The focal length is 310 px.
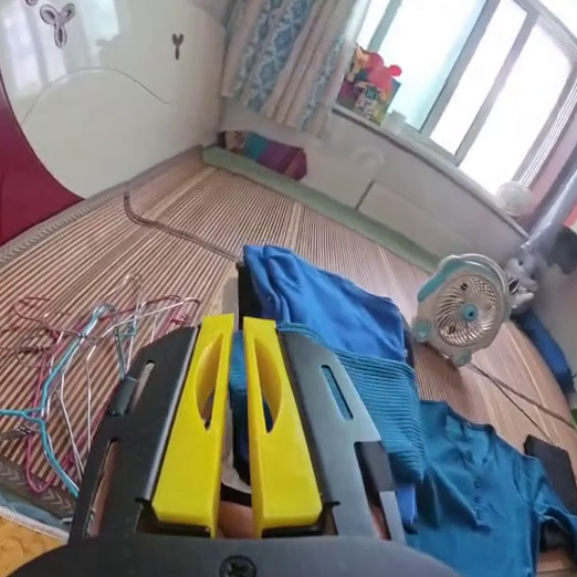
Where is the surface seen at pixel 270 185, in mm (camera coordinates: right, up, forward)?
(-89, 566, 1672)

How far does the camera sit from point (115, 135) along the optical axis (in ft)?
2.468

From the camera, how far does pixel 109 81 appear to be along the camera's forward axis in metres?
0.638

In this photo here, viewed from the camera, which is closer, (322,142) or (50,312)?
(50,312)

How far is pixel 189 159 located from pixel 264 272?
4.189ft

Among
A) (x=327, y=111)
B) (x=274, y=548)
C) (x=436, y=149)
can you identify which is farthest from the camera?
(x=436, y=149)

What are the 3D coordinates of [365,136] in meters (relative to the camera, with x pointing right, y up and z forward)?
(0.492, 0.947, 1.830)

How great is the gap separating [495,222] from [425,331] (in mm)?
1562

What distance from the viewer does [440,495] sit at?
55.2cm

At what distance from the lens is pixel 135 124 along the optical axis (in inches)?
33.41

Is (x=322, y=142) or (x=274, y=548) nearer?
(x=274, y=548)

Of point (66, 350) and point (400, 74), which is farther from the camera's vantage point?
point (400, 74)

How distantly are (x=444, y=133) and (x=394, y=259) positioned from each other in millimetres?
1232

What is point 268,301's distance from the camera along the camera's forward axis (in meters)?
0.385

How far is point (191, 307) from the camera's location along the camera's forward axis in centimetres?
69.6

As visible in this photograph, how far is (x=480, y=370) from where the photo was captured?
111.7cm

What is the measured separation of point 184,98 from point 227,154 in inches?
25.59

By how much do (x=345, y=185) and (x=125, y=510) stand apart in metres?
2.109

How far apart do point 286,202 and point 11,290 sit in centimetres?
131.1

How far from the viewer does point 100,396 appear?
42.3 centimetres

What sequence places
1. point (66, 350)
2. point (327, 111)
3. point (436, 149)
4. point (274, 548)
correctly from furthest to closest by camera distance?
point (436, 149) > point (327, 111) > point (66, 350) > point (274, 548)

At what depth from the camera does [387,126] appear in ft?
6.050

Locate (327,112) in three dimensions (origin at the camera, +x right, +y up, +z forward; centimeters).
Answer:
(25.3, 103.4, 170.2)
